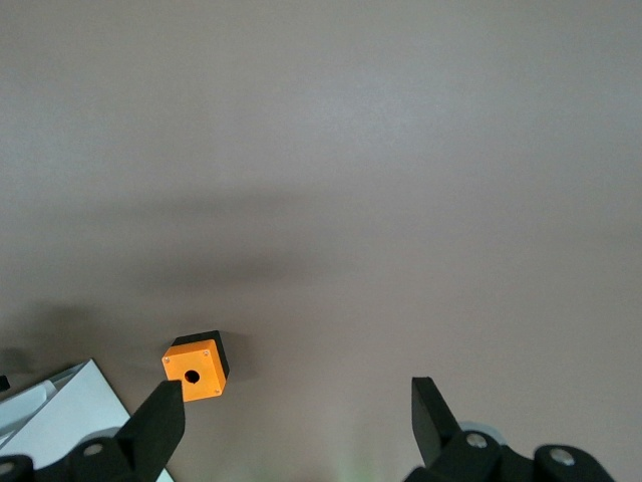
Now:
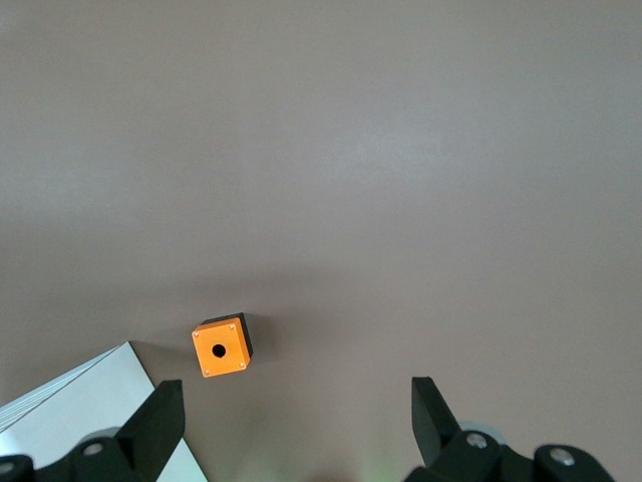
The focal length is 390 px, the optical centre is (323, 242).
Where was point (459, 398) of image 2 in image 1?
hidden
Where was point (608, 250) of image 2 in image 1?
[601, 269]
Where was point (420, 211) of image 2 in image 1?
[412, 226]
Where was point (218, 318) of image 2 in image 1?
[190, 337]
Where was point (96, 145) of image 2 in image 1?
[38, 142]
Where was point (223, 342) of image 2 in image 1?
[196, 368]
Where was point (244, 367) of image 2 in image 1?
[219, 392]
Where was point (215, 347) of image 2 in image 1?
[188, 373]
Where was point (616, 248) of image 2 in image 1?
[609, 267]
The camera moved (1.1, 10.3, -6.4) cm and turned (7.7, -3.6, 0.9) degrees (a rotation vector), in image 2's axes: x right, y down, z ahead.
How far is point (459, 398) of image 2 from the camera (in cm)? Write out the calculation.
In image 1: hidden, so can't triangulate
Estimated depth ≈ 67.7 cm
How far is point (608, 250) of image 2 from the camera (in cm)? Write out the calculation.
In image 1: (601, 269)
Lens distortion: small
Corrected for the turn = (601, 269) rotated by (-7.7, 3.6, -0.9) degrees = (646, 320)
Parallax in y = 320 - 250 = 70 px
Pixels from centre = 320 - 242 = 78 px
Depth = (focal length × move down - pixels from centre × move ahead) / parallax = (390 × 10.3 - 78 × (-6.4)) / 70 = (4017 - (-499.2)) / 70 = 4516.2 / 70 = 64.5 cm
